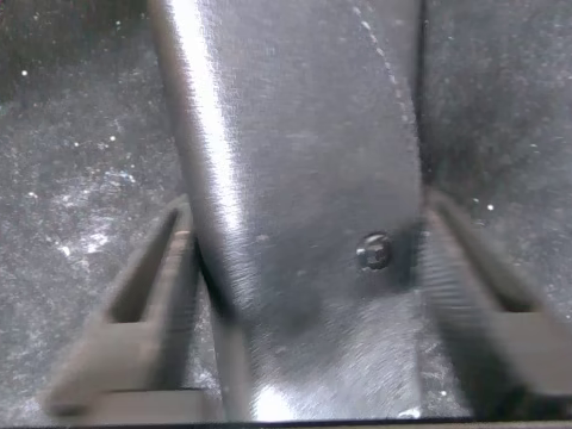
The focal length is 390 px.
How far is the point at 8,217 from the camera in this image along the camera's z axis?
123mm

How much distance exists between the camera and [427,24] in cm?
11.2

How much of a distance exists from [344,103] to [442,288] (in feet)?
0.17

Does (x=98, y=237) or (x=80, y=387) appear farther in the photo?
(x=98, y=237)

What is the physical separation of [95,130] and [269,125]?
63mm

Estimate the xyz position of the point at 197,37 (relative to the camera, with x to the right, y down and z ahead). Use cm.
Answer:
(-1.9, -3.7, 8.0)

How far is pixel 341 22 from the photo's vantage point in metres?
0.08

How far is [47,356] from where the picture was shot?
13.8 centimetres

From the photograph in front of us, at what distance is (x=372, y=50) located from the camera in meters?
0.09

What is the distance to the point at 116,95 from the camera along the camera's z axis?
0.373ft

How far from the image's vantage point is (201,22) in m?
0.08

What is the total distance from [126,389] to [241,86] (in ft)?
0.21

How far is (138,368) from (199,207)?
41mm

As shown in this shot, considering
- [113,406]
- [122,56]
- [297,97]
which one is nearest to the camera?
[113,406]

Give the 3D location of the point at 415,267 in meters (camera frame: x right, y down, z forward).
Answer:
(0.035, 0.015, 0.107)

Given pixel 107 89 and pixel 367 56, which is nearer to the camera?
pixel 367 56

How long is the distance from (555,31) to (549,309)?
84 millimetres

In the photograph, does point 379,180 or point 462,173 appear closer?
point 379,180

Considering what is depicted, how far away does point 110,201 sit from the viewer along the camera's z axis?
12.3cm

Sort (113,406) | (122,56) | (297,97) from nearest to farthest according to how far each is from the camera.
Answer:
(113,406), (297,97), (122,56)

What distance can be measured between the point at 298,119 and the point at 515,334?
0.06 metres

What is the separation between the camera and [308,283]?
10.0 centimetres

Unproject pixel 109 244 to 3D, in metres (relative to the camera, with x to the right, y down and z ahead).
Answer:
(-0.060, 0.010, 0.127)
